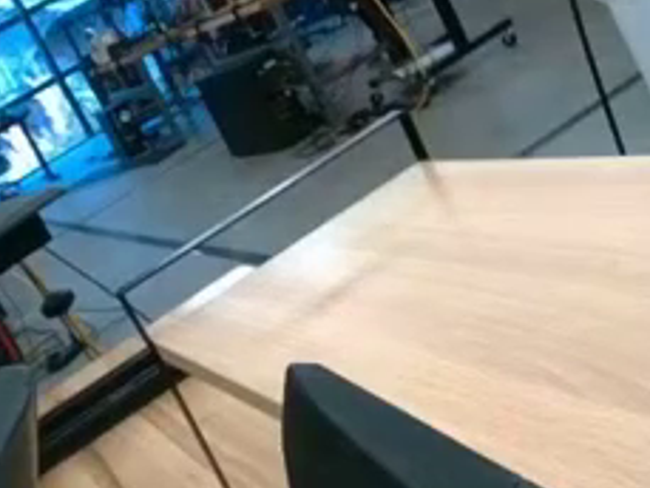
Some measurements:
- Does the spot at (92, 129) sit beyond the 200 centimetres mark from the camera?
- yes
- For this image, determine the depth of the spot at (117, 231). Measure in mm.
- 4148 millimetres
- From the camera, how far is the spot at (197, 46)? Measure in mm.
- 4741 millimetres
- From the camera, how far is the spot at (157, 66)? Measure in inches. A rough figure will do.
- 189 inches
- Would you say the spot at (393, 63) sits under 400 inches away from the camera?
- yes
